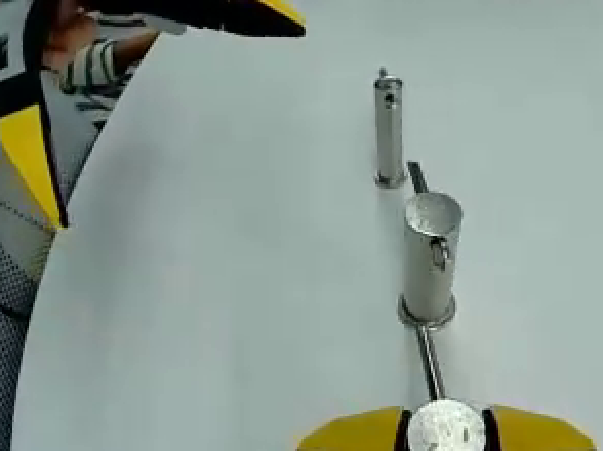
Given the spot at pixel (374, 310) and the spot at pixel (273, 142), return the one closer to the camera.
spot at pixel (374, 310)
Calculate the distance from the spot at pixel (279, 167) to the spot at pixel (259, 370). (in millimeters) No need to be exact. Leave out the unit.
128
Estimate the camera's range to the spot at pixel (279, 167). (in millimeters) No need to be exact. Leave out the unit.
265
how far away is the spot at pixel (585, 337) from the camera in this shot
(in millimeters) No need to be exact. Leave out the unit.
157
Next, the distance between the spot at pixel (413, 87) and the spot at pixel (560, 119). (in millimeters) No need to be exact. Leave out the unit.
111
